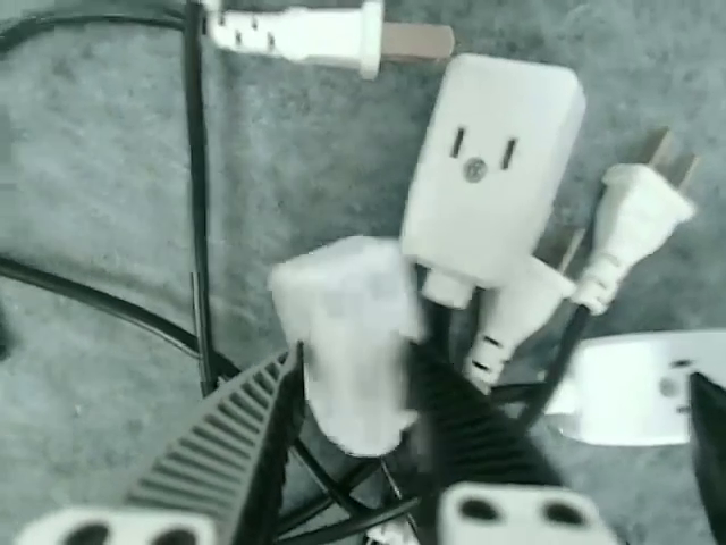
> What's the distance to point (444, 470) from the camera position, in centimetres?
I'd estimate 8.3 cm.
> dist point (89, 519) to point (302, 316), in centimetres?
Roughly 5.6 cm.
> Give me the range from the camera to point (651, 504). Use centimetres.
Somewhere near 17.4 cm.
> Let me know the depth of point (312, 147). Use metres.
I'd say 0.129 m.
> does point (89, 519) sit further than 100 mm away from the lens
nope
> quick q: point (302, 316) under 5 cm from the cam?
nope
